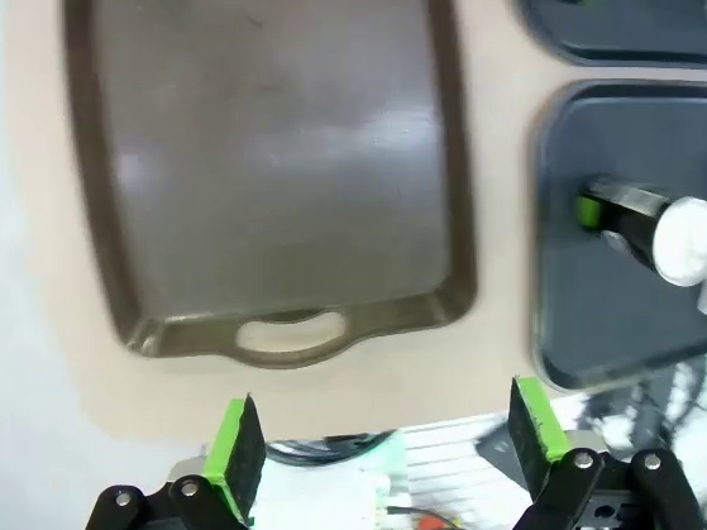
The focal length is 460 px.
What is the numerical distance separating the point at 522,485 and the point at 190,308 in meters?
0.553

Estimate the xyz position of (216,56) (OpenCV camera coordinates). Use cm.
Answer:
(-9.8, -14.9, 29.6)

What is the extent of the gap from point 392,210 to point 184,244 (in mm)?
162

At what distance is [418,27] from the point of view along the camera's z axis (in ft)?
0.951

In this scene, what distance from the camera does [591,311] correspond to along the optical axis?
0.361m

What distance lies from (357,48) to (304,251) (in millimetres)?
152

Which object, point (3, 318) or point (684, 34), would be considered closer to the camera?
point (684, 34)

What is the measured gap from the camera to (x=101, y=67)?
0.970 ft

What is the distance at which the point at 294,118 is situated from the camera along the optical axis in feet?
1.019

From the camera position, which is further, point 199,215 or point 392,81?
point 199,215

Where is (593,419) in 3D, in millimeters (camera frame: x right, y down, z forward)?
(341, 219, 565)

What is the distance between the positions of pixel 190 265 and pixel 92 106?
14.9 cm

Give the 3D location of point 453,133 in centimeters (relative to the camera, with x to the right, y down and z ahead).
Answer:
(7.1, -9.3, 31.1)

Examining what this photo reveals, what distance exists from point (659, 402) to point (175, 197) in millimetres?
700

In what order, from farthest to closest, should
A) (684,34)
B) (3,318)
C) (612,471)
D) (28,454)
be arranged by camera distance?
(28,454), (3,318), (684,34), (612,471)

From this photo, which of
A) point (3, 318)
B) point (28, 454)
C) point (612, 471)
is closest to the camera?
point (612, 471)

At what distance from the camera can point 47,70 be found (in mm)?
296

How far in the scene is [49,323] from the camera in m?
0.366

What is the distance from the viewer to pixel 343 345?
33.8 centimetres

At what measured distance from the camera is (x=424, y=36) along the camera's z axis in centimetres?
29.2

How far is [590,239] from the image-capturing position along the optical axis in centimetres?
34.0

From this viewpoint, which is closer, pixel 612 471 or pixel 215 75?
pixel 612 471

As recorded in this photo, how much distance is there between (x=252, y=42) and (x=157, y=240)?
0.550 feet
